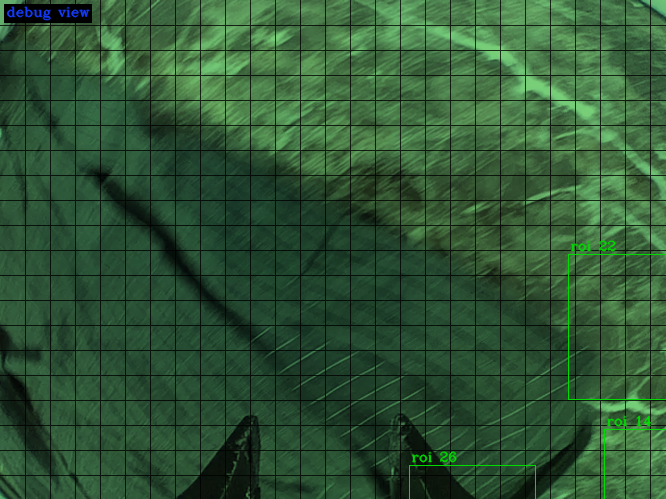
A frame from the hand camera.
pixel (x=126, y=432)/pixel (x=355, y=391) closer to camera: pixel (x=355, y=391)
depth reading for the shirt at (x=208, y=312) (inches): 8.0
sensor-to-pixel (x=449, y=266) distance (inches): 7.6
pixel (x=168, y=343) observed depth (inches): 8.1
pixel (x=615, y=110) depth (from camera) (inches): 6.9
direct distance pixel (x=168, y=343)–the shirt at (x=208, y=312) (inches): 1.5
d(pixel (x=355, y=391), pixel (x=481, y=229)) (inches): 4.6
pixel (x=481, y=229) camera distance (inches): 7.5
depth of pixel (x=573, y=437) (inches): 6.6
